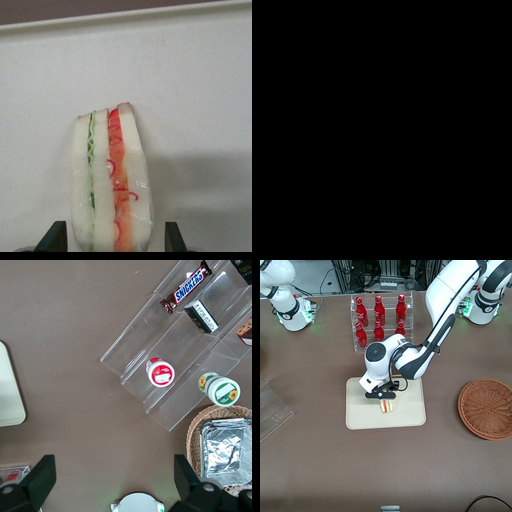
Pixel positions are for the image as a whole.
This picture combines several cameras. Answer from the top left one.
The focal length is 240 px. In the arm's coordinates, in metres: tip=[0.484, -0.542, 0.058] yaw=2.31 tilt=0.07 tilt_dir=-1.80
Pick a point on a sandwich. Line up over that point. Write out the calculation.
Sandwich: at (111, 199)
Spot straight below the gripper: (117, 230)
Offset right in the picture: about -0.001 m
Offset up in the picture: about 0.025 m
Picture right, in the arm's axes = (cos(yaw), sin(yaw)) = (cos(2.31), sin(2.31)) = (-0.674, 0.739)
Picture up, in the arm's axes = (-sin(yaw), cos(yaw)) = (-0.739, -0.674)
Move = offset right * picture right + offset up * picture up = -0.001 * (-0.674, 0.739) + 0.025 * (-0.739, -0.674) = (-0.018, -0.018) m
Goal = tip + move = (0.484, -0.542) + (-0.018, -0.018) = (0.466, -0.560) m
Length of the move = sqrt((-0.018)^2 + (-0.018)^2) = 0.025 m
Already lined up (within 0.02 m)? 0.025 >= 0.02, so no
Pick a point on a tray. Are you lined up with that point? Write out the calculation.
Tray: at (246, 93)
Spot straight below the gripper: (117, 230)
Offset right in the picture: about 0.105 m
Offset up in the picture: about 0.096 m
Picture right, in the arm's axes = (cos(yaw), sin(yaw)) = (cos(2.31), sin(2.31)) = (-0.674, 0.739)
Picture up, in the arm's axes = (-sin(yaw), cos(yaw)) = (-0.739, -0.674)
Move = offset right * picture right + offset up * picture up = 0.105 * (-0.674, 0.739) + 0.096 * (-0.739, -0.674) = (-0.142, 0.013) m
Goal = tip + move = (0.484, -0.542) + (-0.142, 0.013) = (0.342, -0.529) m
Length of the move = sqrt((-0.142)^2 + 0.013^2) = 0.143 m
Lined up (within 0.02 m)? 0.143 >= 0.02, so no
